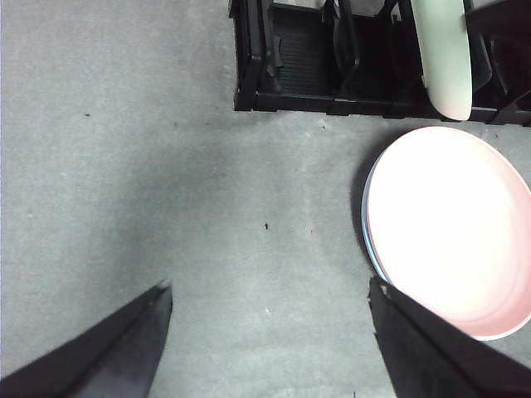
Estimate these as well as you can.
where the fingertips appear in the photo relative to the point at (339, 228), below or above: Below.
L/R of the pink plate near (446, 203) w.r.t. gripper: Right.
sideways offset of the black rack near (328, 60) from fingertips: 5.9 centimetres to the right.
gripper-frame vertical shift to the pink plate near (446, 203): 7.1 centimetres down.
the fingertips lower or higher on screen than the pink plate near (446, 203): Lower.
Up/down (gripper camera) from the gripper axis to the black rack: Up.
